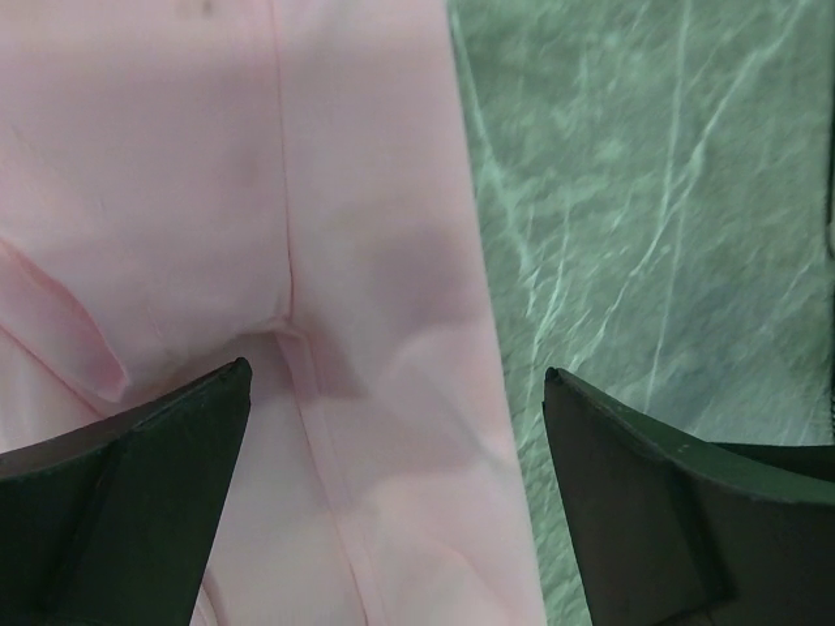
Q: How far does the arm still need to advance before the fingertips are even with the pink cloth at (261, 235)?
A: Approx. 3.5 cm
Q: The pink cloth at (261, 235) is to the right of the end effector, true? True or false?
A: False
